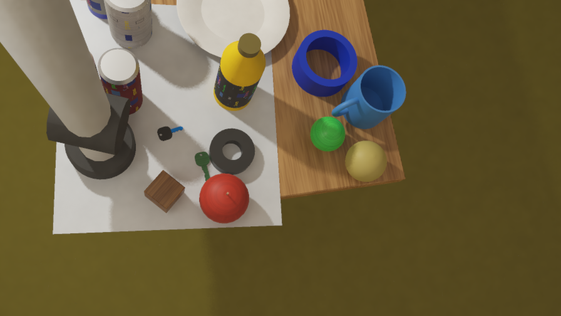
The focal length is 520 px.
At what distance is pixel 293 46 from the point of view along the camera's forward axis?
35.49 inches

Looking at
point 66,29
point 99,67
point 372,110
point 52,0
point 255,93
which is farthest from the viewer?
point 255,93

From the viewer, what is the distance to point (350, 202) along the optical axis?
1.68 metres

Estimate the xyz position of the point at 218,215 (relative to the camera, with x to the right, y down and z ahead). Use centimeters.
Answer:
(-8.9, 8.2, 74.7)

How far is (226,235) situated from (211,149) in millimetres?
804

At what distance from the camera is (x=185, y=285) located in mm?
1509

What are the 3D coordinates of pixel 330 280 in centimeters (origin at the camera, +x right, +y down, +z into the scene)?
(15.6, 37.8, 160.4)

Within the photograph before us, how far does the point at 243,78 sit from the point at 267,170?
0.578 feet

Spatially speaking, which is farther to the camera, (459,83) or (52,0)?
(459,83)

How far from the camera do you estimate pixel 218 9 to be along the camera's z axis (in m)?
0.88

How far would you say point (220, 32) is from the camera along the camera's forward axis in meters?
0.87

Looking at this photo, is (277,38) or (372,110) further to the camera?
(277,38)

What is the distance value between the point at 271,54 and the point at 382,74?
0.19m

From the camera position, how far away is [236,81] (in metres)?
0.73

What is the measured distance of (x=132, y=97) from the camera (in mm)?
745

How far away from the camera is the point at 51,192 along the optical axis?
4.892 feet

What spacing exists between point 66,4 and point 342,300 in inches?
54.88
